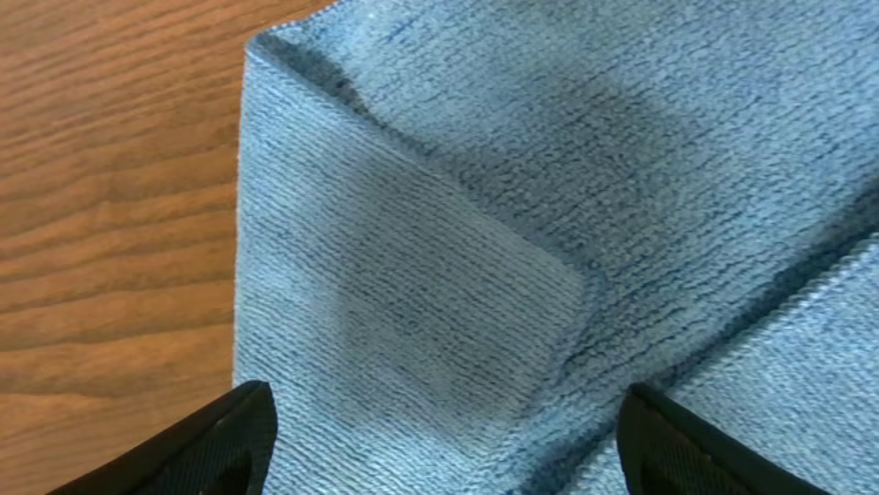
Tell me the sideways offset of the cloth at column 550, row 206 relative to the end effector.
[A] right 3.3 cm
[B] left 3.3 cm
A
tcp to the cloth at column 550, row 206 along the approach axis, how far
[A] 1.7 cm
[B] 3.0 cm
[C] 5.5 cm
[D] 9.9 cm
C
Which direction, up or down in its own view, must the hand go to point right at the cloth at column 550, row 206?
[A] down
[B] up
B
